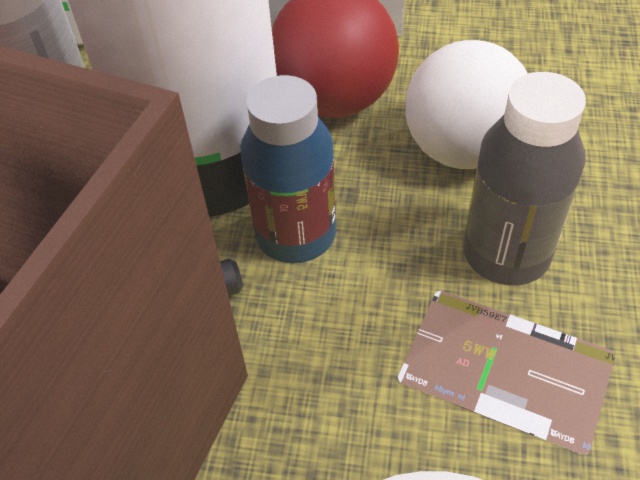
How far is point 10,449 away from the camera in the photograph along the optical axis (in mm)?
186

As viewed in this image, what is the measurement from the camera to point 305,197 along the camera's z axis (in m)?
0.348

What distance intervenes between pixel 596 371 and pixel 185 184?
0.211 meters

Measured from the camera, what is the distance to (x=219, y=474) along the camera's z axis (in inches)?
12.66

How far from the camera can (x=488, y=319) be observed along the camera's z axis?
36.1cm

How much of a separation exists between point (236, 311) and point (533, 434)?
0.482ft

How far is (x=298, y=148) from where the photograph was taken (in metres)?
0.331

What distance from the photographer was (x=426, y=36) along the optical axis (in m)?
0.491

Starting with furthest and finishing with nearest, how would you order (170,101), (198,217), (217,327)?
(217,327), (198,217), (170,101)

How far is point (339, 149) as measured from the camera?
0.433 meters

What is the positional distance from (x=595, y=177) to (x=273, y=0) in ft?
0.724

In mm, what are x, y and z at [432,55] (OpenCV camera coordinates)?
(58, -95, 392)

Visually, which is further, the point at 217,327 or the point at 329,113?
the point at 329,113

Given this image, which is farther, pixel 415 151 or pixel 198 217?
pixel 415 151

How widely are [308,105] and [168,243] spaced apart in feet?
0.373

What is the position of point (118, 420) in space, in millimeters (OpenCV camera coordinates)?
(-62, 56, 237)

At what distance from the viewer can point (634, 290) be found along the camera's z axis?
0.368 m

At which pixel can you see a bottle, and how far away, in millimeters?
[289, 171], 334 millimeters
